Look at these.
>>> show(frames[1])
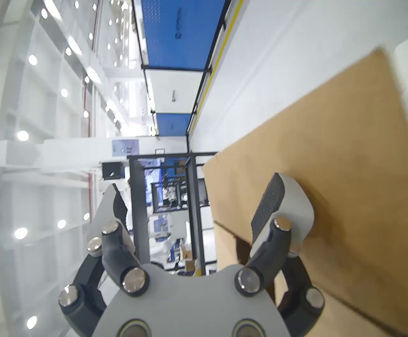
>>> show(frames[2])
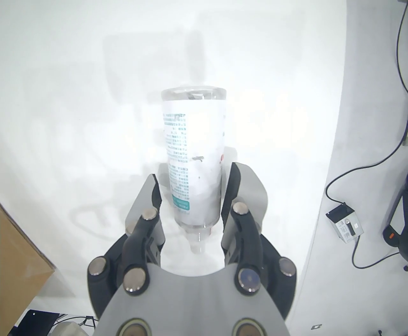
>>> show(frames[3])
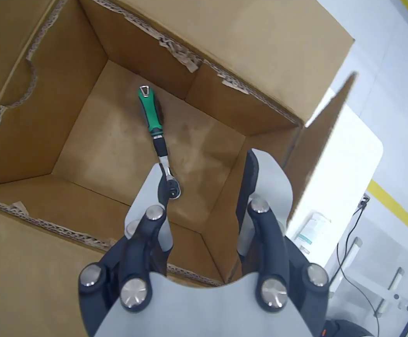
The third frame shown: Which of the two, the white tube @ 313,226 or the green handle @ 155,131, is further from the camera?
white tube

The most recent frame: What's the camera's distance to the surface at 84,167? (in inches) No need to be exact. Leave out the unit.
13

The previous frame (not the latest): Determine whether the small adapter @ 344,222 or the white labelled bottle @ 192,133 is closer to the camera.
white labelled bottle

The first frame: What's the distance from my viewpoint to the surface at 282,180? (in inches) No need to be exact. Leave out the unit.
4

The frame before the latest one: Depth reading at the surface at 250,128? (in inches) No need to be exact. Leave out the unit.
5

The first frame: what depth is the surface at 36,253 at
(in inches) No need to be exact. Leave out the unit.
113

